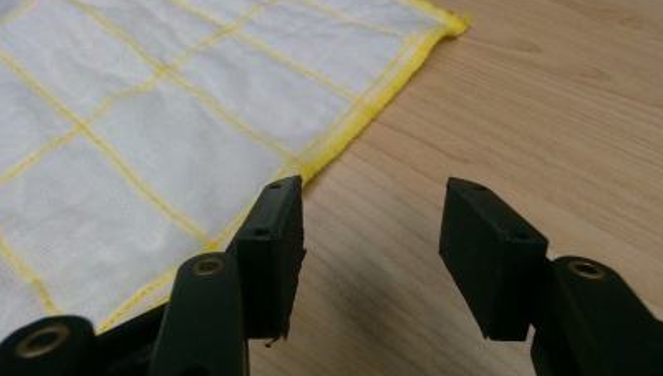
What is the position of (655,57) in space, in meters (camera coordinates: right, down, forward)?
(0.177, -0.072, 0.193)

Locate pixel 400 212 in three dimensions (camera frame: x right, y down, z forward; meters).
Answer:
(0.027, 0.010, 0.140)

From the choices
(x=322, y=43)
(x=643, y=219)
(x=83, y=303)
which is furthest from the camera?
(x=322, y=43)

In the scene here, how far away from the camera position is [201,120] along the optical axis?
6.35 inches

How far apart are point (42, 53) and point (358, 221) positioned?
0.185 meters

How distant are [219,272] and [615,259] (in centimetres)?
14.3

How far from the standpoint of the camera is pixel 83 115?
0.537ft

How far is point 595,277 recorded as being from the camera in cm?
6.1

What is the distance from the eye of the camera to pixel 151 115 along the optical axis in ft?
0.534

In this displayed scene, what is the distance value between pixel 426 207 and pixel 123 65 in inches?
6.38

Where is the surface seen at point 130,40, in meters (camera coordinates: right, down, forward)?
(-0.106, -0.078, 0.190)

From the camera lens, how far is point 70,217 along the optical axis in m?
0.136

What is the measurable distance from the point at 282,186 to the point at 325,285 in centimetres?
4.7

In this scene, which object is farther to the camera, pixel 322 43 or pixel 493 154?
pixel 322 43

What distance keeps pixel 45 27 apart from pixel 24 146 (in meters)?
0.085

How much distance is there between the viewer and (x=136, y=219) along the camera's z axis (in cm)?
13.5

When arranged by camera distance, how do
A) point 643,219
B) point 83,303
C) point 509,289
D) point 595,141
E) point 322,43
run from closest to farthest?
point 509,289 < point 83,303 < point 643,219 < point 595,141 < point 322,43

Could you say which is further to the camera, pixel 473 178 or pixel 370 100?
pixel 370 100

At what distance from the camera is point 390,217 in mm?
139

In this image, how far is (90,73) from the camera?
0.178 m

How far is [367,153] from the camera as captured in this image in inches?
6.13

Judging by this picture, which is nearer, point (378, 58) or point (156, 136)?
point (156, 136)

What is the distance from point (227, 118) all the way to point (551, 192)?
14.2 cm
